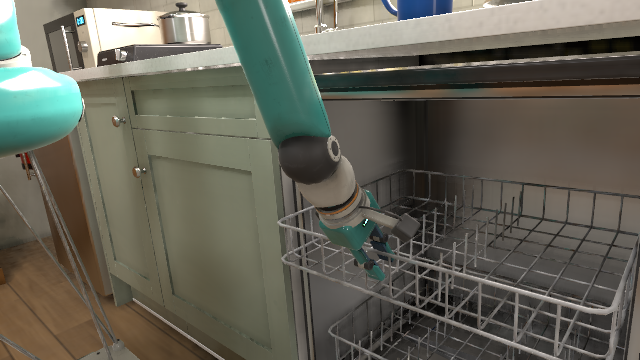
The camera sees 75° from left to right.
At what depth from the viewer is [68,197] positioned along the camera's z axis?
1671 mm

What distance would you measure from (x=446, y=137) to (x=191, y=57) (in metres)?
0.696

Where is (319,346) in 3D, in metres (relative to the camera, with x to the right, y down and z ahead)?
(-0.001, 0.379, 0.951)

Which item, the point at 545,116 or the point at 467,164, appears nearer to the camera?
the point at 545,116

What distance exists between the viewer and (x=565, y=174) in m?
0.980

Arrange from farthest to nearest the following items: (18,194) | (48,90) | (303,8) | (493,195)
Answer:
(18,194) > (303,8) > (493,195) > (48,90)

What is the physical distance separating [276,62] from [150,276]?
1157 mm

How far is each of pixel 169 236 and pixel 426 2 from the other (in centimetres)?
97.0

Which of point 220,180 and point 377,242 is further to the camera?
point 220,180

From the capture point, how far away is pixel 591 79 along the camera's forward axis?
1.562 ft

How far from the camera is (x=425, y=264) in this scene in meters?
0.579

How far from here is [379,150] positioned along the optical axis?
1.037 meters

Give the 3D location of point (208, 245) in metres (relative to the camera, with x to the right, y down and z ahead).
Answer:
(-0.289, 0.170, 1.082)

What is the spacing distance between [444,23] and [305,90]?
0.624 ft

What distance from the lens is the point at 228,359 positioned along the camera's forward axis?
4.195 feet

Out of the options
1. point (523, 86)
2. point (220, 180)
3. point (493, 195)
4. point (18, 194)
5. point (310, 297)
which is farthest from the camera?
point (18, 194)

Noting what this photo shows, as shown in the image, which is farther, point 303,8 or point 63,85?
point 303,8

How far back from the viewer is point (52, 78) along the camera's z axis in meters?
0.604

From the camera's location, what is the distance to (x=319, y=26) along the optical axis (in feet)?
4.216

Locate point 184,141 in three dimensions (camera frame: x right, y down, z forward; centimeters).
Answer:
(-33.2, -9.4, 102.5)

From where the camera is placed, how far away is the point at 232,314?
1.082 meters

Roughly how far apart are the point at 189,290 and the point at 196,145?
0.471 m

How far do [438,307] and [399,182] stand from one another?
444 mm
